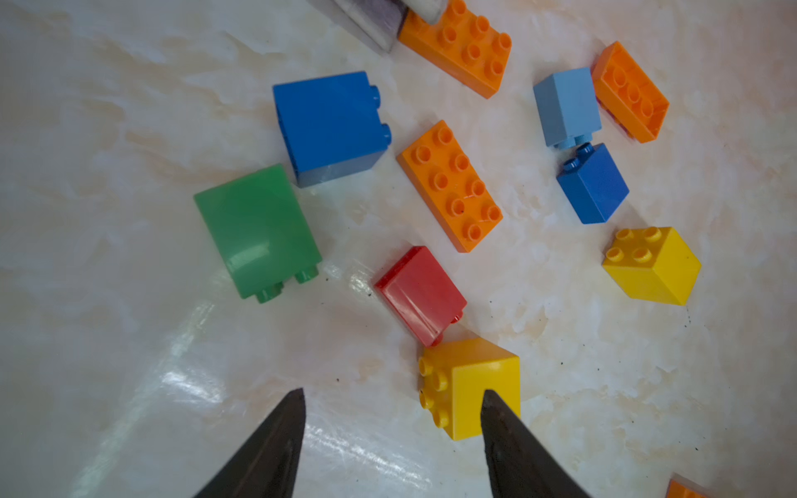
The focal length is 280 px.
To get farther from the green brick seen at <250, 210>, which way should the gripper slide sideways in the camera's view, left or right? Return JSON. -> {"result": "right"}
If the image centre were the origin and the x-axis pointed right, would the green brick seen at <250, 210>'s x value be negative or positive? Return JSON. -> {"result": "negative"}
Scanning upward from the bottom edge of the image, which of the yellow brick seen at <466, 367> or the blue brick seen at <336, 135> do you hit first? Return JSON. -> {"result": "the yellow brick"}
